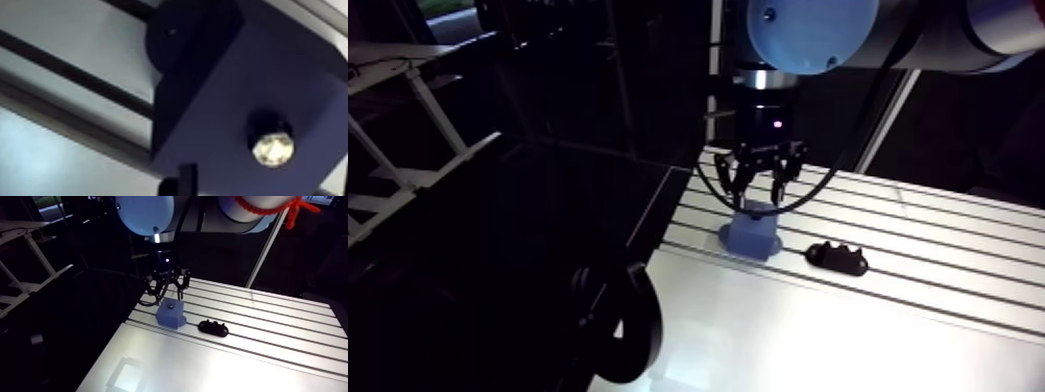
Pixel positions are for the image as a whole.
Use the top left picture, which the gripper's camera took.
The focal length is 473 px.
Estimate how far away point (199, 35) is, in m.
0.22
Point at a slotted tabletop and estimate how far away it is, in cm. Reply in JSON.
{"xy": [17, 177], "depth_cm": 27.4}
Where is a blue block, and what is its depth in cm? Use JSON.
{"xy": [238, 79], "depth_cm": 18.2}
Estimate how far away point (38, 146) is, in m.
0.26
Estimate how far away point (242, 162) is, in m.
0.20
